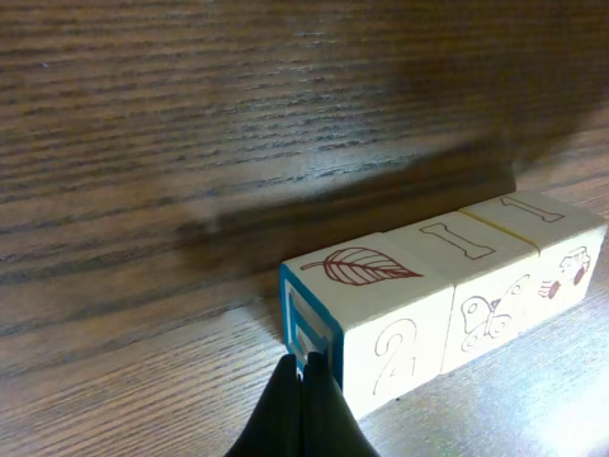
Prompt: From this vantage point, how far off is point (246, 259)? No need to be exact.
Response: 10cm.

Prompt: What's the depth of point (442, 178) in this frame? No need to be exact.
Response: 12cm.

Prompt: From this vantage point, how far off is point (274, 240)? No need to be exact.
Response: 10cm.

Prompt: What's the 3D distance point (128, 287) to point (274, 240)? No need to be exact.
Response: 3cm.

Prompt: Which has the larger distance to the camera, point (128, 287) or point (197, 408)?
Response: Point (197, 408).

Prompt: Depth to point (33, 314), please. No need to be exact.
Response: 8cm.

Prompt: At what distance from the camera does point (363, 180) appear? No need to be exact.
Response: 11cm.

